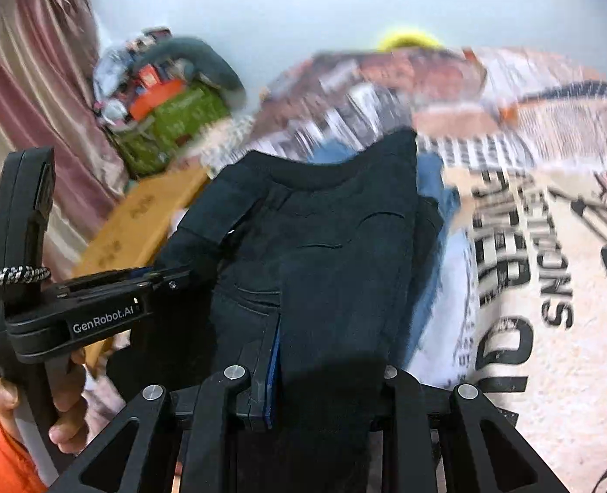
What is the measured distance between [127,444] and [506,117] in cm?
43.8

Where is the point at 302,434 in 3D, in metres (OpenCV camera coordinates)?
(-0.001, 0.067, 0.079)

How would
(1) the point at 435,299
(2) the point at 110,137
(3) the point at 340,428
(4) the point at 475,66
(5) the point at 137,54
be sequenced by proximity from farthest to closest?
(2) the point at 110,137, (5) the point at 137,54, (4) the point at 475,66, (1) the point at 435,299, (3) the point at 340,428

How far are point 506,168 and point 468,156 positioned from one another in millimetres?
60

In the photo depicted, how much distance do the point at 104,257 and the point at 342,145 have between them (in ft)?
1.75

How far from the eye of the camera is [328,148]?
31.1cm

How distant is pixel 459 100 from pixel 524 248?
0.27m

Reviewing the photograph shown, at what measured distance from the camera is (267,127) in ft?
1.39

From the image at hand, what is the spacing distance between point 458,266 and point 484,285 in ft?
0.13

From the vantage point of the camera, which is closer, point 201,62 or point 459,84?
point 459,84

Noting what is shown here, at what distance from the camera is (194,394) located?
0.07 m

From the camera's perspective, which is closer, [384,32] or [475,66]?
[475,66]

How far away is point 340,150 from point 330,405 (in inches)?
11.15

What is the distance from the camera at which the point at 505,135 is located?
24.9 cm

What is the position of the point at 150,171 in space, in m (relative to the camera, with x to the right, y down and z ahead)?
(-0.896, -0.444, 1.347)

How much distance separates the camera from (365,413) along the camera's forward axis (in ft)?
0.22

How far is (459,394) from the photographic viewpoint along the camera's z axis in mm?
62

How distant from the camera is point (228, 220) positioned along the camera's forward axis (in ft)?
0.64

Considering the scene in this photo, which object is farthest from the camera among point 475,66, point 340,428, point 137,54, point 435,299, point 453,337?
point 137,54

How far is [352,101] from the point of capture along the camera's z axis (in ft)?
1.16

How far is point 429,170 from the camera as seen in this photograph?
22.5 centimetres

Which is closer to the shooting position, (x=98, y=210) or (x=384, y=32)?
(x=384, y=32)

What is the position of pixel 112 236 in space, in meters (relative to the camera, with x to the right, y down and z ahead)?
(-0.456, -0.029, 0.523)
